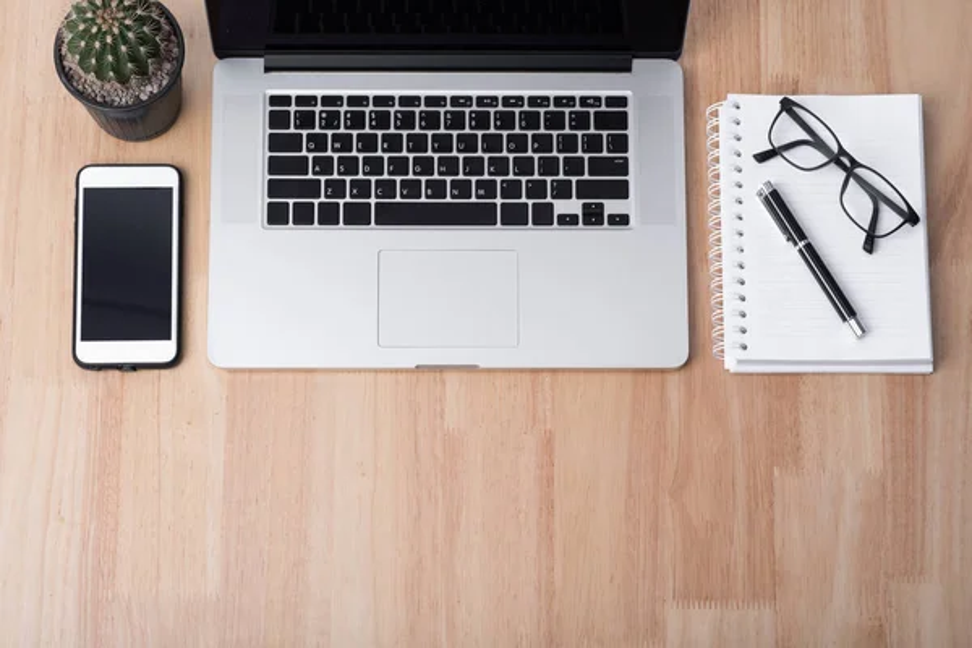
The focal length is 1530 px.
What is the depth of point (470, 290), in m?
1.15
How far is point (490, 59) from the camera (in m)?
1.17
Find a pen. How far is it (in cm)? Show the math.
Location: (809, 256)
Endpoints: (763, 183), (862, 336)
Span in pixels = √((862 - 763)² + (336 - 183)²) = 182 px
Actual span ≈ 13.6 cm
Distance = focal length · actual span / span in pixels = 1530 · 13.6 / 182 = 114.3 cm
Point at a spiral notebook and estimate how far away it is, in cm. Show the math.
Location: (773, 268)
Endpoints: (802, 99), (828, 371)
Span in pixels = √((828 - 802)² + (371 - 99)²) = 273 px
Actual span ≈ 20.6 cm
Distance = focal length · actual span / span in pixels = 1530 · 20.6 / 273 = 115.5 cm
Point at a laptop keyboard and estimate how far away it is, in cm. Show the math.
Location: (447, 159)
Endpoints: (266, 159), (632, 162)
Span in pixels = √((632 - 266)² + (162 - 159)²) = 366 px
Actual span ≈ 27.7 cm
Distance = focal length · actual span / span in pixels = 1530 · 27.7 / 366 = 115.8 cm
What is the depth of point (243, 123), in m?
1.16
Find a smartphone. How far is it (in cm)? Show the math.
Location: (127, 268)
Endpoints: (125, 370), (130, 166)
Span in pixels = √((130 - 125)² + (370 - 166)²) = 204 px
Actual span ≈ 15.3 cm
Distance = focal length · actual span / span in pixels = 1530 · 15.3 / 204 = 114.8 cm
